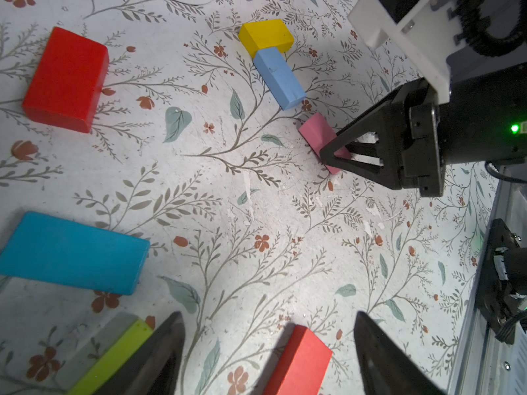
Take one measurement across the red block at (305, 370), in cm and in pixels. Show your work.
Physical size ≈ 3.3 cm
Opposite edges: (279, 358), (322, 379)
Size in pixels = √((322 − 279)² + (379 − 358)²) = 48 px
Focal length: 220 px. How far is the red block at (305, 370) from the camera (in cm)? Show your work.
Depth = focal length × physical size ÷ size in pixels = 220 × 3.3 ÷ 48 = 15.1 cm
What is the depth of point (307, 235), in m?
0.21
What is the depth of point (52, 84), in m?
0.13
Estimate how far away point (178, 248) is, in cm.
15.3
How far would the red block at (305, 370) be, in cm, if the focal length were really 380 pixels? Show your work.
Depth = focal length × physical size ÷ size in pixels = 380 × 3.3 ÷ 48 = 26.1 cm
